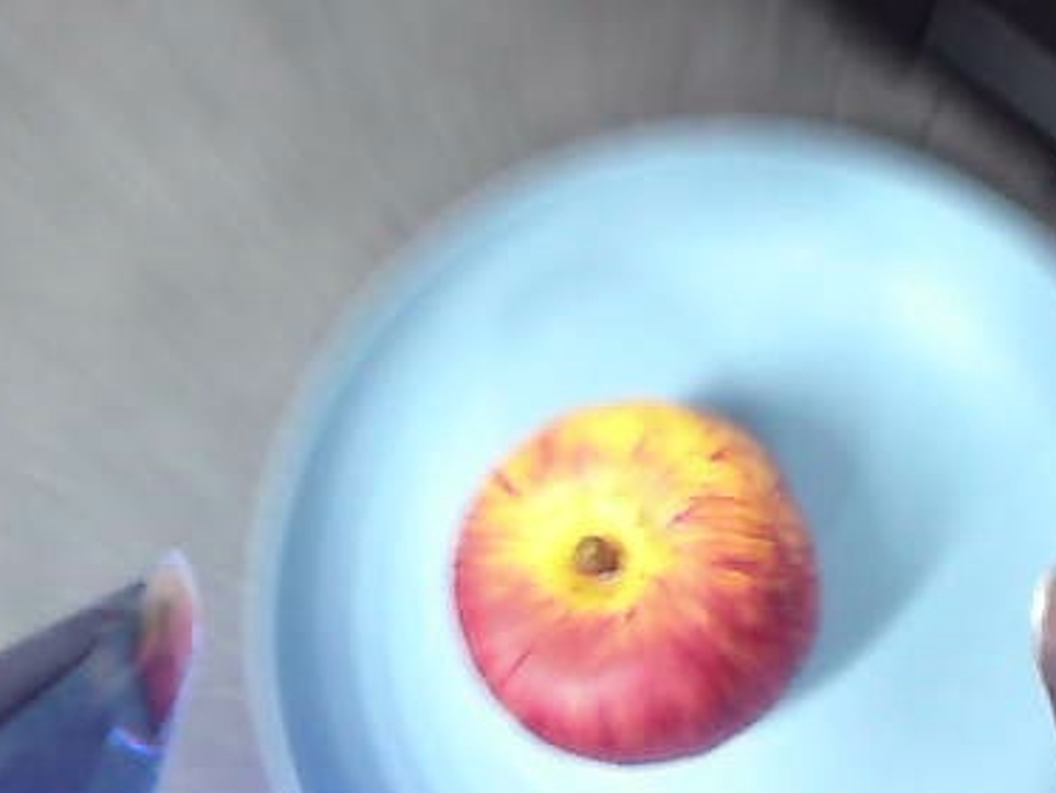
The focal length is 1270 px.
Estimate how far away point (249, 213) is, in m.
0.326
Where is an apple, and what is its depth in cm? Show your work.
Location: (639, 582)
Edge pixels: (556, 421), (711, 747)
Span in pixels = sqrt((711 - 556)**2 + (747 - 421)**2) = 361 px
Actual span ~ 6.4 cm
Distance from the camera = focal length * actual span / span in pixels = 1270 * 6.4 / 361 = 22.5 cm
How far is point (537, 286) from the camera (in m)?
0.295
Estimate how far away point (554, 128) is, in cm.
31.8
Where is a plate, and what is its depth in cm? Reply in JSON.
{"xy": [941, 419], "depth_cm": 28.2}
